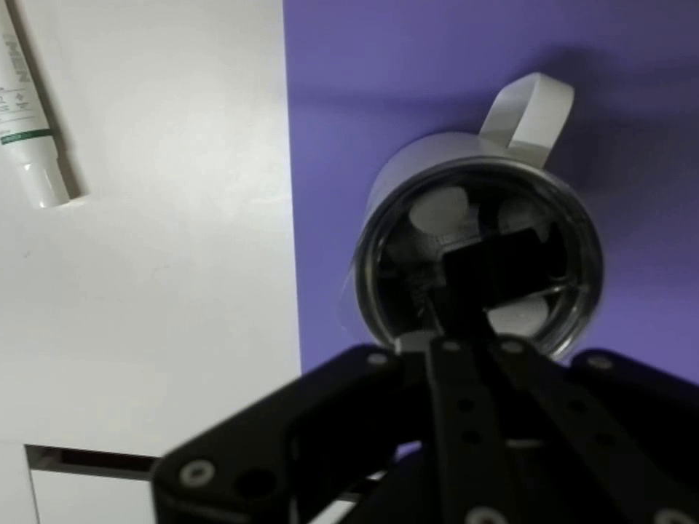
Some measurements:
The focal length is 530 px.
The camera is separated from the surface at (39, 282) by 0.311 meters.
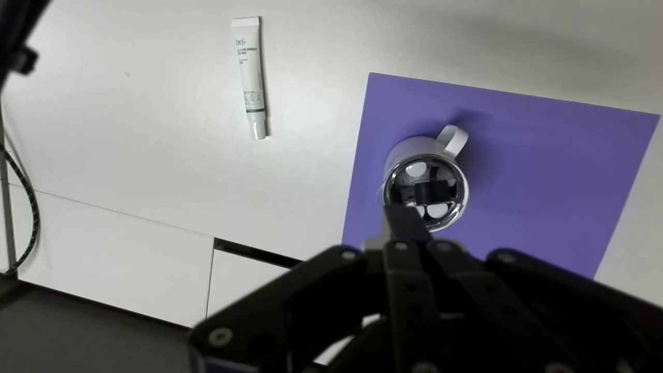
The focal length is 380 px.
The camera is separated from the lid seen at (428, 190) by 0.391 meters.
